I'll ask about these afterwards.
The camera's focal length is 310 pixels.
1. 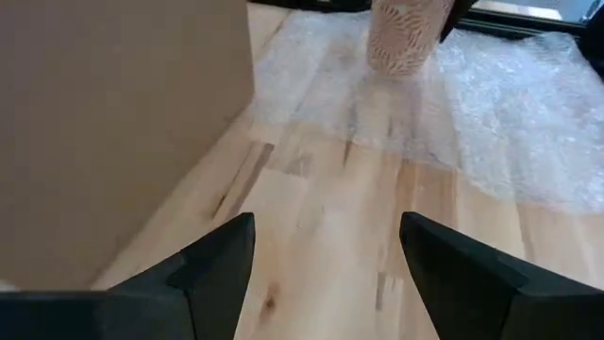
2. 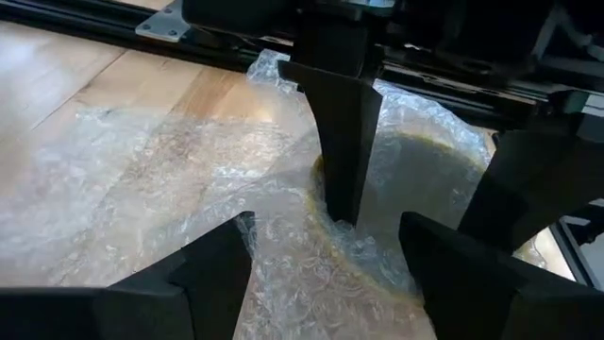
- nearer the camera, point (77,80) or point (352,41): point (352,41)
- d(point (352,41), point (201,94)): 24.5 cm
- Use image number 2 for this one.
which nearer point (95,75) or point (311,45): point (311,45)
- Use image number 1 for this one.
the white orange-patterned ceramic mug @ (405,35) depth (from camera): 32.6 cm
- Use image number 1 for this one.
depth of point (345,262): 22.4 cm
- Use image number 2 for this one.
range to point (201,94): 31.2 cm
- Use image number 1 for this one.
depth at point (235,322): 8.6 cm
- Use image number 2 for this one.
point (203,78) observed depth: 33.2 cm
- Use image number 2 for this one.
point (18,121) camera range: 24.9 cm
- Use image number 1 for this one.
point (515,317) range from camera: 5.8 cm
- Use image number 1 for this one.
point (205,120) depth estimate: 27.3 cm
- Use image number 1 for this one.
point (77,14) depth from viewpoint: 14.8 cm
